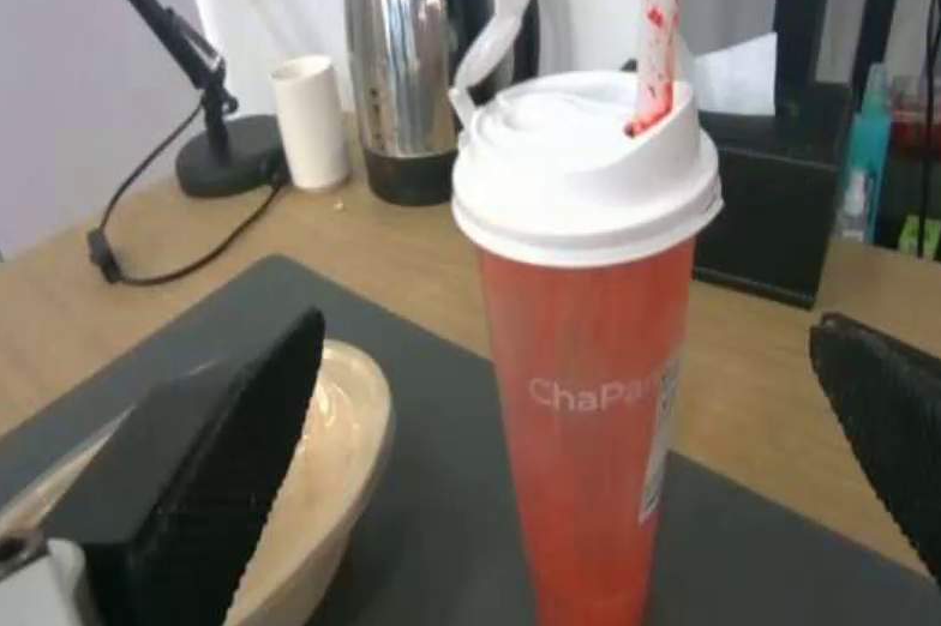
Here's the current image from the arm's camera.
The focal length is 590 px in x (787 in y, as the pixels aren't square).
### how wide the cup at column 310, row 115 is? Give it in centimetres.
6.6

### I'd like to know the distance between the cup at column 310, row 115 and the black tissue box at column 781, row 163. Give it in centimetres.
45.8

